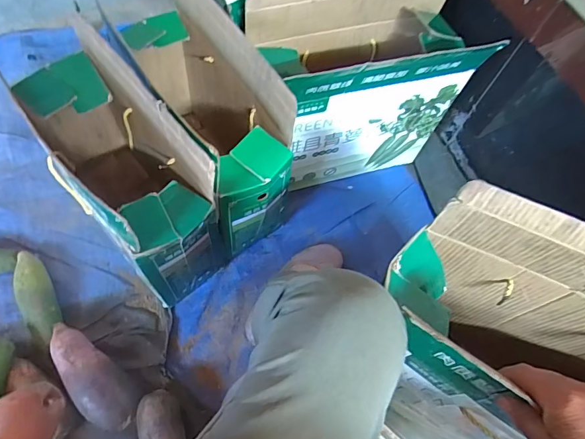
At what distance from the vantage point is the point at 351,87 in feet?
2.093

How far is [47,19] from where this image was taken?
3.133ft

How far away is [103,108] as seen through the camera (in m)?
0.759

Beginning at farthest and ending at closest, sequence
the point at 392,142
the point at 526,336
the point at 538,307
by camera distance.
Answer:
the point at 392,142 → the point at 526,336 → the point at 538,307

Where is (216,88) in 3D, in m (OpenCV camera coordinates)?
(-0.138, -0.233, 0.746)

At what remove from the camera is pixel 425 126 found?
80.1 cm

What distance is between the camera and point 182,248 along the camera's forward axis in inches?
22.62

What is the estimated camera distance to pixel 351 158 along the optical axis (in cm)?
82.4

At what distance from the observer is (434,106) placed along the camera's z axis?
0.750 meters

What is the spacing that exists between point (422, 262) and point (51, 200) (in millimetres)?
730

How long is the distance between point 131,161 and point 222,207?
13.85 inches

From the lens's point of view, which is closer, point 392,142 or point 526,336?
point 526,336

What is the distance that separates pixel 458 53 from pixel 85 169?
684mm

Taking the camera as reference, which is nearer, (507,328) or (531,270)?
(531,270)

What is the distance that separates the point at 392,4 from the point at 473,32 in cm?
15.1

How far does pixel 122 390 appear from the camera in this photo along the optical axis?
0.620 m

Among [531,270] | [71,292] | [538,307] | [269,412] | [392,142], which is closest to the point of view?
[269,412]

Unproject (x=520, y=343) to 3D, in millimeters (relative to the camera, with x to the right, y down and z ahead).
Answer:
(312, 173, 586)

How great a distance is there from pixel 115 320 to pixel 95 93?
1.264 ft

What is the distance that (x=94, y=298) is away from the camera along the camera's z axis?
72.2 centimetres

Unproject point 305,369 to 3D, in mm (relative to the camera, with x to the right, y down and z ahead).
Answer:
(9, 108, 293)

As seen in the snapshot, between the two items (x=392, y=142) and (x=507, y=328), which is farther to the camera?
(x=392, y=142)

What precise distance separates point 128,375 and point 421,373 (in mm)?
486
